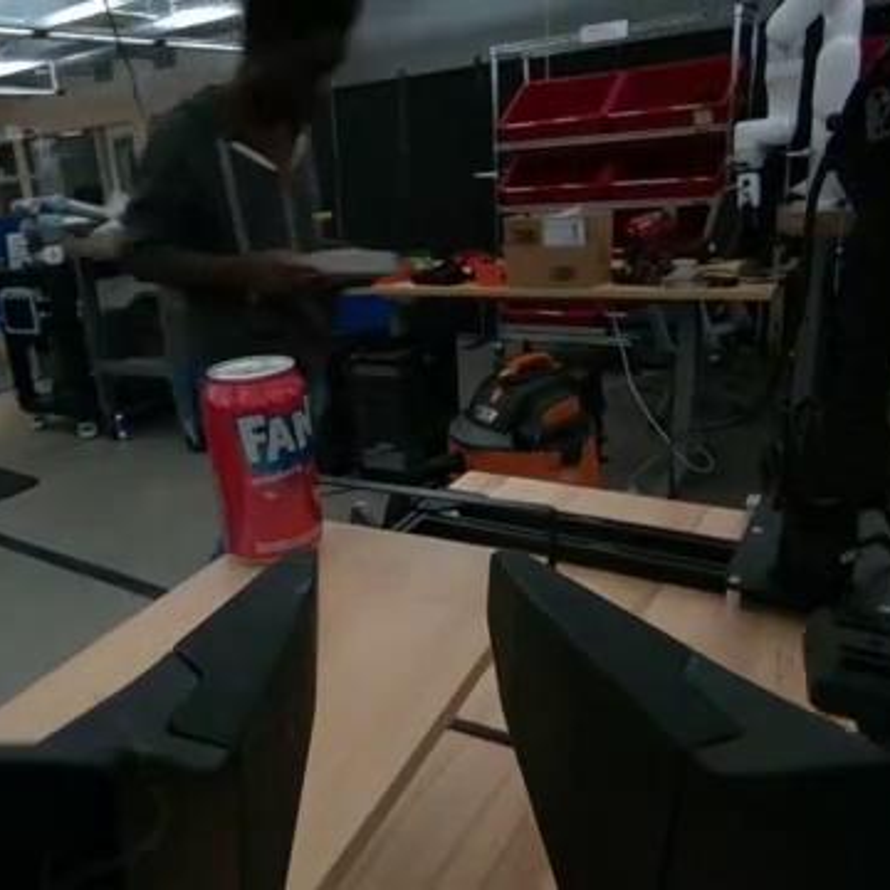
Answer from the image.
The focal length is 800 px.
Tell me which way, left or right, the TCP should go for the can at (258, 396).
Left
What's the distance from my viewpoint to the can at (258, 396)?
0.471 m
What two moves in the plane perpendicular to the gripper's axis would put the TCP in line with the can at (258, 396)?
Left 0.058 m / down 0.075 m
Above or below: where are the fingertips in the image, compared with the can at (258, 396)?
Below
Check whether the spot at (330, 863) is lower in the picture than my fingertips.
Yes
